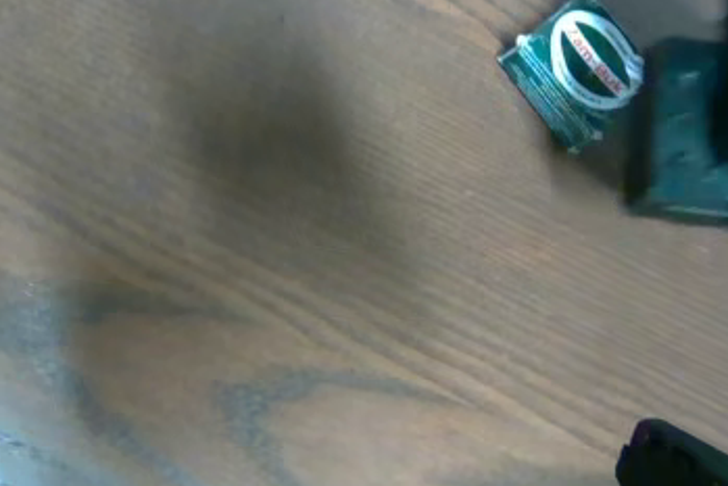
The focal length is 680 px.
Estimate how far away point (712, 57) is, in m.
0.258
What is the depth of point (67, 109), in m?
0.284
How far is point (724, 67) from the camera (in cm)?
25.3
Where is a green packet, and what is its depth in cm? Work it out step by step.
Location: (572, 63)
Edge pixels: (532, 107), (627, 36)
Size in pixels = sqrt((627 - 532)**2 + (107 - 36)**2) = 119 px
Real size ~ 6.1 cm
Distance from the camera = focal length * real size / size in pixels = 680 * 6.1 / 119 = 34.9 cm
